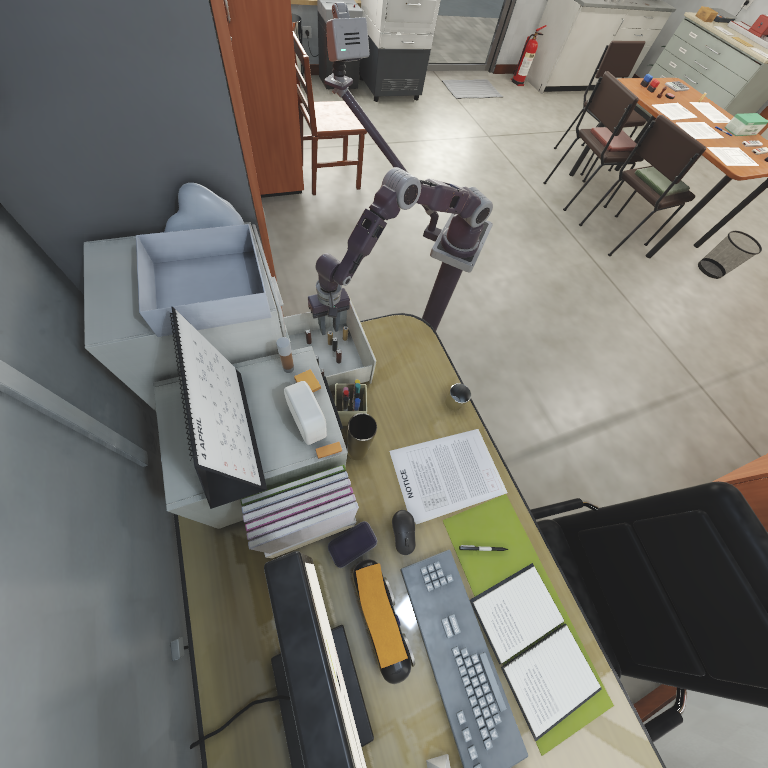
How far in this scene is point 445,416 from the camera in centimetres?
112.3

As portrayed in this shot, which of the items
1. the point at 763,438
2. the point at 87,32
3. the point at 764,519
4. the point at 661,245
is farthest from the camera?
the point at 661,245

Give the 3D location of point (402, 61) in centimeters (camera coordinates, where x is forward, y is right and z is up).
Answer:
(329.3, 17.7, 308.5)

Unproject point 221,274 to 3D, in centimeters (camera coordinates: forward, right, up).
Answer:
(69.7, -32.9, 22.2)

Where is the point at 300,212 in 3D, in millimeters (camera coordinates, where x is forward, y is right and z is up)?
(2588, -628, 1289)

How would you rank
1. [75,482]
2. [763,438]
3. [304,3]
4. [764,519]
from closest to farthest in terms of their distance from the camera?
1. [75,482]
2. [764,519]
3. [763,438]
4. [304,3]

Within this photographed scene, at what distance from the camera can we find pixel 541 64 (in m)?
4.05

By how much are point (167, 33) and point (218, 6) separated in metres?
0.08

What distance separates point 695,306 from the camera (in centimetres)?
269.0

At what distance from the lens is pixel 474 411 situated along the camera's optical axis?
3.760ft

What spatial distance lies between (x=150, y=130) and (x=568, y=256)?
9.645 feet

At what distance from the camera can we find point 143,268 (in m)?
0.62

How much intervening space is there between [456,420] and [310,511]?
2.014 ft

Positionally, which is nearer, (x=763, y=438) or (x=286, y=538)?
(x=286, y=538)

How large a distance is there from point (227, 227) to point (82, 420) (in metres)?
0.48

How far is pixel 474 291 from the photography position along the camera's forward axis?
8.017ft

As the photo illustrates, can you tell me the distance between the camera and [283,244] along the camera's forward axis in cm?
240.9

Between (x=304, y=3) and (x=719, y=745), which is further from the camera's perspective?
(x=304, y=3)

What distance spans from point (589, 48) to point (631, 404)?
170.35 inches

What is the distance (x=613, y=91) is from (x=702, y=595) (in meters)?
3.19

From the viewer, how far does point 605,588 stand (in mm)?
1108

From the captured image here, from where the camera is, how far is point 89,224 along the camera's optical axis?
683mm

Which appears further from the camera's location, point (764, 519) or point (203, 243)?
point (764, 519)
